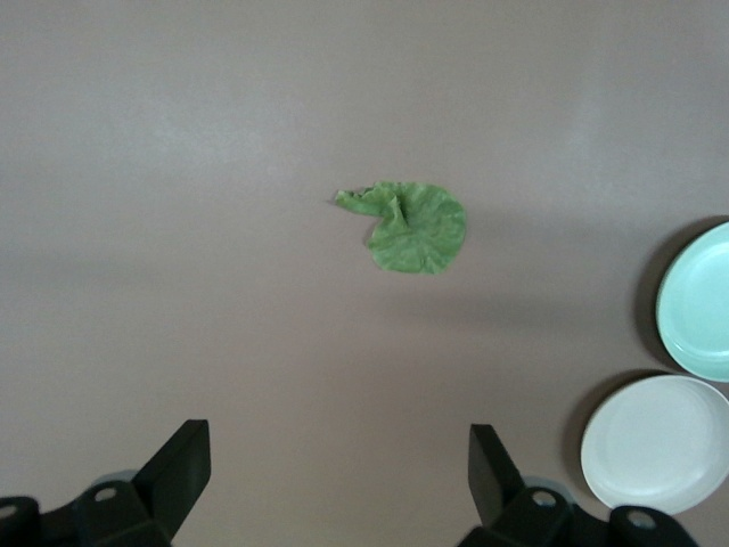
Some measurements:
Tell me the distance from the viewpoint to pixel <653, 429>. About 55.8 cm.
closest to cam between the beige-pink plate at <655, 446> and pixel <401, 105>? Pixel <401, 105>.
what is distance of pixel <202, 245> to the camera About 50.4 cm.
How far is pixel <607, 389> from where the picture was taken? About 55.6 cm.
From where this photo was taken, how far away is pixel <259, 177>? About 48.9 cm.
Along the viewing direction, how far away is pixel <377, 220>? About 50.3 cm.
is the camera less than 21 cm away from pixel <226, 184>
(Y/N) N.
